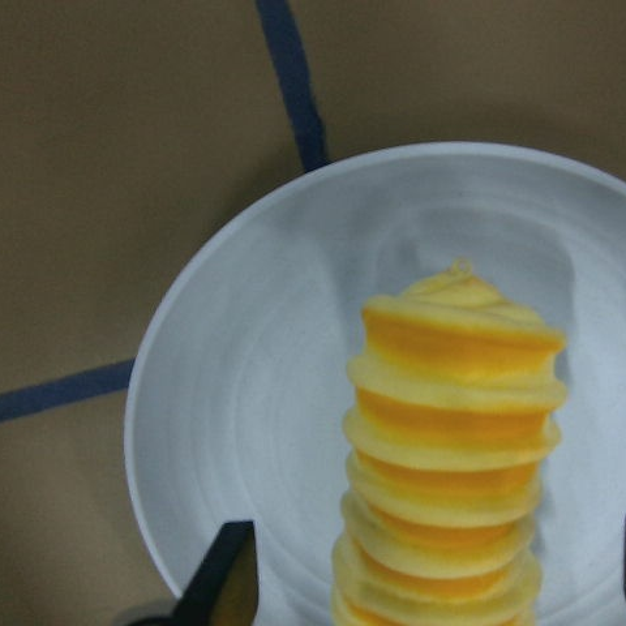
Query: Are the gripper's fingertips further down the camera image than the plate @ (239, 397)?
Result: Yes.
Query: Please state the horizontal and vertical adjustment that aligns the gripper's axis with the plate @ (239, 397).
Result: 6.4 cm left, then 2.6 cm up.
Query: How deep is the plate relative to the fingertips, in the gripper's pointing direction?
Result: 4.7 cm.
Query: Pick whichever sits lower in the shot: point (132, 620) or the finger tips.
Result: Point (132, 620).
